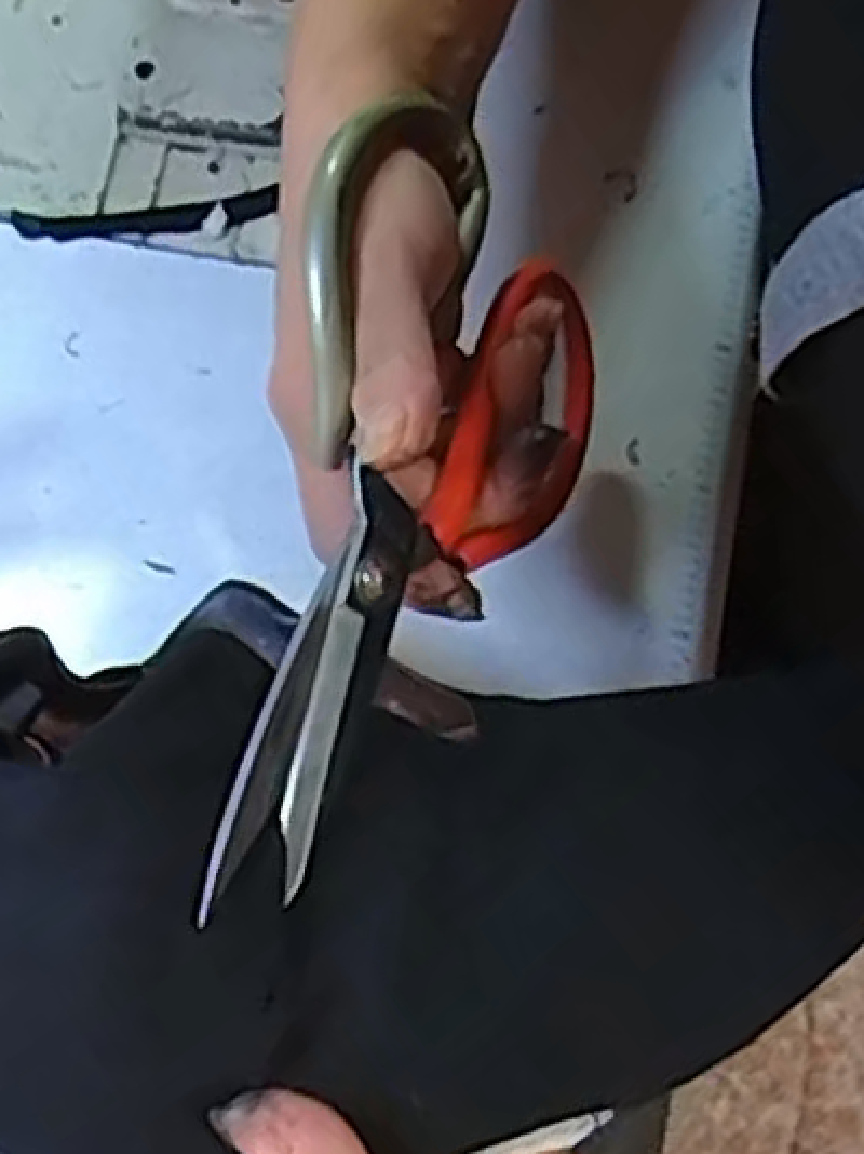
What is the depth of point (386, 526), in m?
0.31
